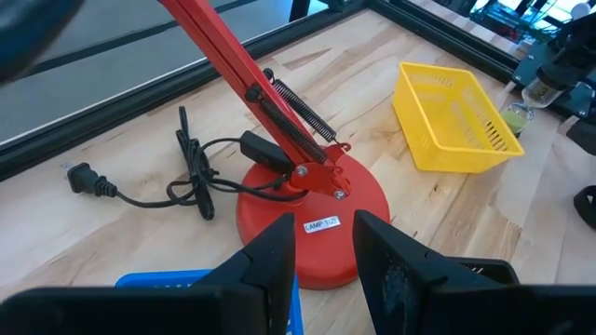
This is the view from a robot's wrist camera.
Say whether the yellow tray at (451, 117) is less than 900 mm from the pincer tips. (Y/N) Y.
